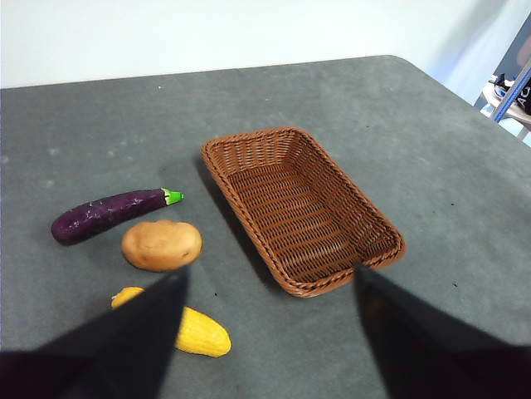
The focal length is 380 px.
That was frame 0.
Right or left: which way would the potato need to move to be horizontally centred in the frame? right
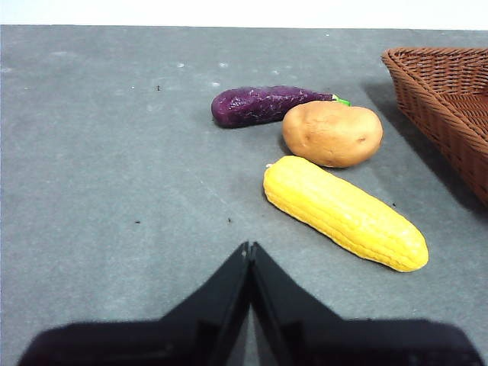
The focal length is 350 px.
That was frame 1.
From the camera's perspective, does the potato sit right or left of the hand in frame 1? right
